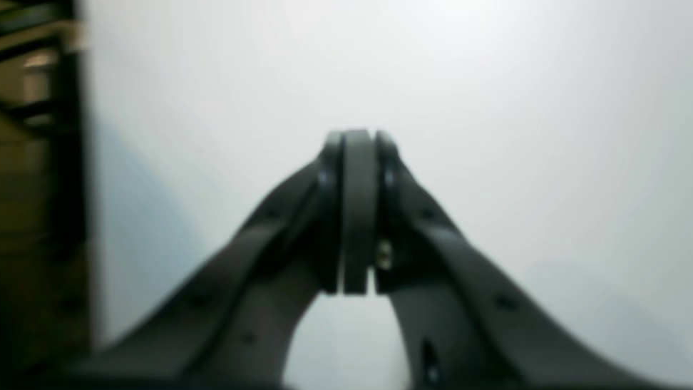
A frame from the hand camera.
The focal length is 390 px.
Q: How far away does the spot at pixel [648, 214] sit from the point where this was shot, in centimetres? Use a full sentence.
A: The spot at pixel [648, 214] has a depth from the camera of 15.0 centimetres.
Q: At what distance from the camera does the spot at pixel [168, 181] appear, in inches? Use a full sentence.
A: Looking through the camera, the spot at pixel [168, 181] is about 10.8 inches away.
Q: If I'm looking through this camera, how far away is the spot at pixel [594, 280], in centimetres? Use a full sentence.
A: From where the picture was taken, the spot at pixel [594, 280] is about 15.9 centimetres away.
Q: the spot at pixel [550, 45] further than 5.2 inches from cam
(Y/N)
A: Y
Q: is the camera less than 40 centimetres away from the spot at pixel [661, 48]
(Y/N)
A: Y
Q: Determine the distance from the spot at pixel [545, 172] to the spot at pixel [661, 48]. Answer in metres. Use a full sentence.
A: The actual distance between the spot at pixel [545, 172] and the spot at pixel [661, 48] is close to 0.064 metres.
